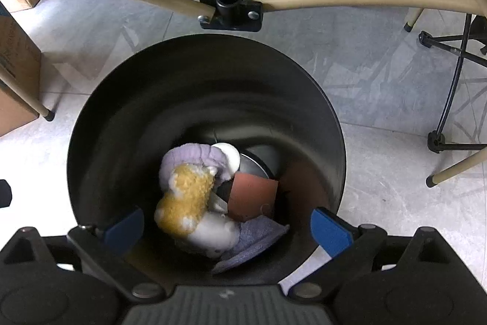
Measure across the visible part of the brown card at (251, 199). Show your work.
True size: about 7.3 cm
Edges: (229, 194), (274, 204)
Apparent size = sqrt((274 - 229)^2 + (204 - 194)^2) = 46 px
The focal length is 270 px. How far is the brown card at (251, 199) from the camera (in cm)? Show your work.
Distance = focal length * true size / apparent size = 270 * 7.3 / 46 = 42.8 cm
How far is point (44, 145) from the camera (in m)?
0.498
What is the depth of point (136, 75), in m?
0.242
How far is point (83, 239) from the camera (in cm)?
7.7
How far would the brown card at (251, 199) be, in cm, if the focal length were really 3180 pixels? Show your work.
Distance = focal length * true size / apparent size = 3180 * 7.3 / 46 = 504.7 cm
